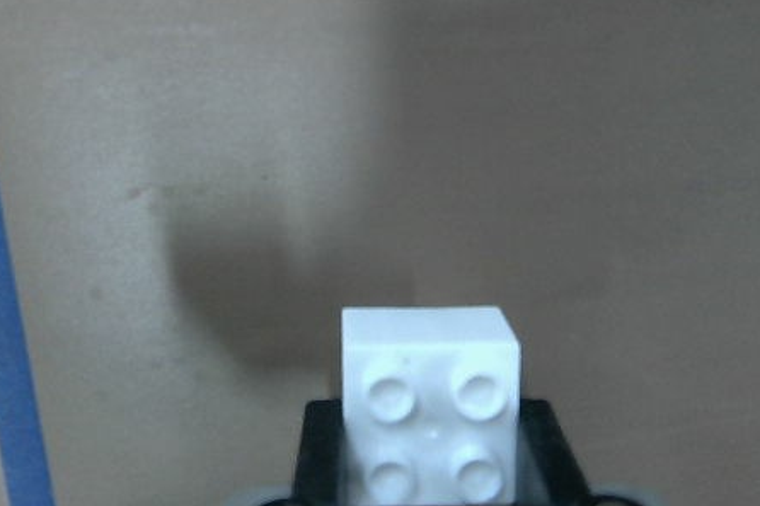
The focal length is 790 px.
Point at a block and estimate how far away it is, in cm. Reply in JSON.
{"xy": [431, 373], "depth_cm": 14.2}
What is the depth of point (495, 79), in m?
0.168
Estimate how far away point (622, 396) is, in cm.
18.0
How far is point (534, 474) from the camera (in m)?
0.130
